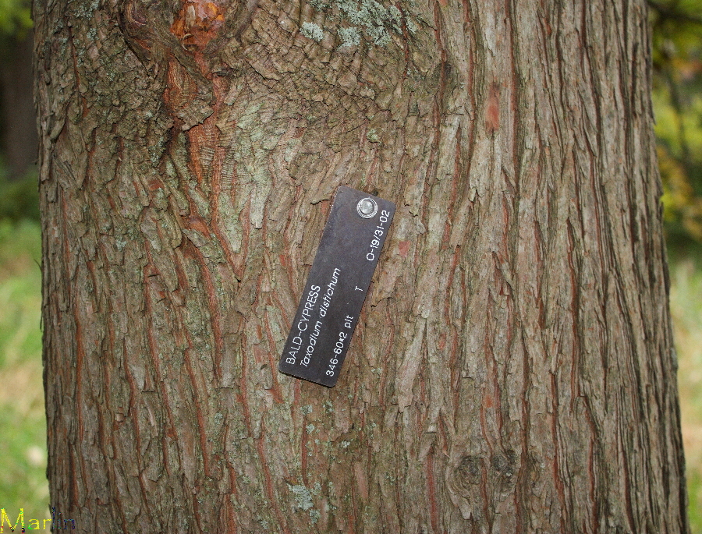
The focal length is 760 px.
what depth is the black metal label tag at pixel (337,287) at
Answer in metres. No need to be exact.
0.35 m
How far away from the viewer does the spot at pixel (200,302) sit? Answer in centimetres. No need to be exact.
35 cm
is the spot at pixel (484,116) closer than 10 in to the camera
nope
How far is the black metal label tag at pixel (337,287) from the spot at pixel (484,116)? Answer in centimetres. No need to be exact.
11 cm
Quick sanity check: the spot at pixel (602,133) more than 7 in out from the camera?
yep
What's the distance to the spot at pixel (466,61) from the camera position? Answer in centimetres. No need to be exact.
35 cm
